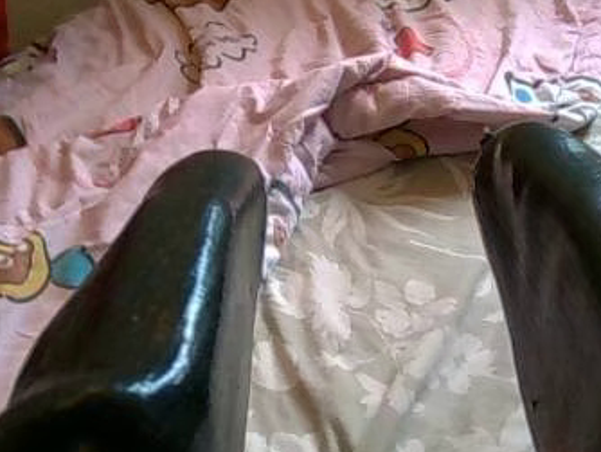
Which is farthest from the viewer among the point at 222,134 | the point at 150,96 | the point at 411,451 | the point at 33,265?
the point at 150,96

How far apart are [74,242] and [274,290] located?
0.571ft

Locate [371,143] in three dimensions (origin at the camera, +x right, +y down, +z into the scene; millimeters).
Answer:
(75, -86, 758)

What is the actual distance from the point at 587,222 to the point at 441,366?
0.523 metres

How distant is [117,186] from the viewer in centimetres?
67.0

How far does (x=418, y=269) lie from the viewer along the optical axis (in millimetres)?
658

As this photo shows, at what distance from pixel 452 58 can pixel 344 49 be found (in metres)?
0.137

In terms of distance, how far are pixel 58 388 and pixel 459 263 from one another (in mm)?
619

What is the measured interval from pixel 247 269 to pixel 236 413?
0.053 ft

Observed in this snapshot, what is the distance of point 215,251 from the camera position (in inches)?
2.84

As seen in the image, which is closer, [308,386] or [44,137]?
[308,386]

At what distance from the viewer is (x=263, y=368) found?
0.571 meters

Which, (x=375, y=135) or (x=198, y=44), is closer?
(x=375, y=135)

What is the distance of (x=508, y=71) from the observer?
0.886 m

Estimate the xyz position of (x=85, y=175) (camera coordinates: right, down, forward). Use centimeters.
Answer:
(-19.8, -4.6, 69.4)

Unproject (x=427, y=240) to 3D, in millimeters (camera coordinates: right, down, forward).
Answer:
(122, 14, 689)

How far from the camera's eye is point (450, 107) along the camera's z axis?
2.382ft

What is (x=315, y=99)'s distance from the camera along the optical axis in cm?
71.4

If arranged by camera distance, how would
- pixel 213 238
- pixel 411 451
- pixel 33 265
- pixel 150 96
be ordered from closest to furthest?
pixel 213 238
pixel 411 451
pixel 33 265
pixel 150 96

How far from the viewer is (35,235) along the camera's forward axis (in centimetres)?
63.6

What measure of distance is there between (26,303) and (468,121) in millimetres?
453

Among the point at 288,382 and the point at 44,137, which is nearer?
the point at 288,382

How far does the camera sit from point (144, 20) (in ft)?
3.228
